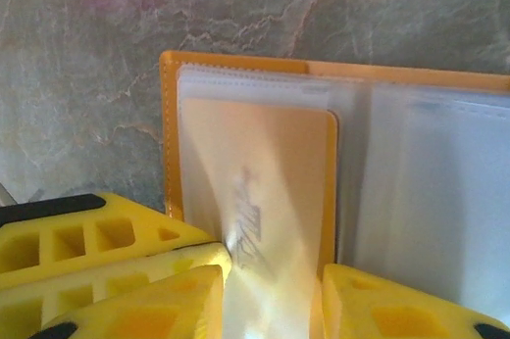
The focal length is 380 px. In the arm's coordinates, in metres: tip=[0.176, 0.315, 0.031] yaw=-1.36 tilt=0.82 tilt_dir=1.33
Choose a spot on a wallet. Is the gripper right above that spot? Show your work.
Wallet: pixel (433, 181)
Spot straight below the gripper: (300, 269)
Offset right in the picture ≈ 0.032 m
Offset up in the picture ≈ 0.028 m
Picture right, in the arm's axes = (cos(yaw), sin(yaw)) = (cos(-1.36), sin(-1.36)) = (0.209, -0.978)
Picture up, in the arm's axes = (-sin(yaw), cos(yaw)) = (0.978, 0.209)
Move = offset right × picture right + offset up × picture up = 0.032 × (0.209, -0.978) + 0.028 × (0.978, 0.209) = (0.034, -0.025) m
Goal = tip + move = (0.176, 0.315) + (0.034, -0.025) = (0.210, 0.290) m
Distance to move = √(0.034² + (-0.025)²) = 0.042 m
Lined up (within 0.02 m)? 0.042 ≥ 0.02, so no
